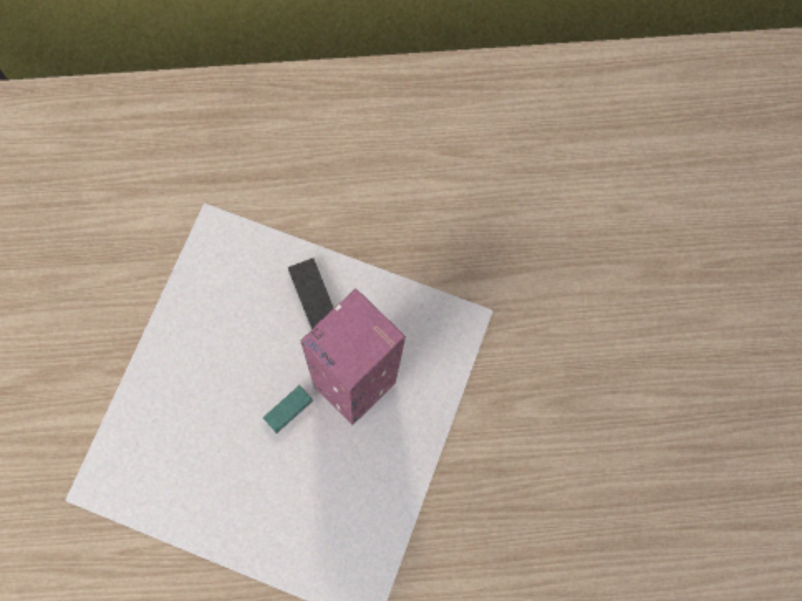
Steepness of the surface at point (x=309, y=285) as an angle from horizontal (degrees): 0 degrees
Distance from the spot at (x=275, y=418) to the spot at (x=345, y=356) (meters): 0.170 meters
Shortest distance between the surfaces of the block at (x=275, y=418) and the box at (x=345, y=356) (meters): 0.009 meters
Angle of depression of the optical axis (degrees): 74 degrees
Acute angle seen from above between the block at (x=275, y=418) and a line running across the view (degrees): 43 degrees
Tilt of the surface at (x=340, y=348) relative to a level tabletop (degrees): 0 degrees
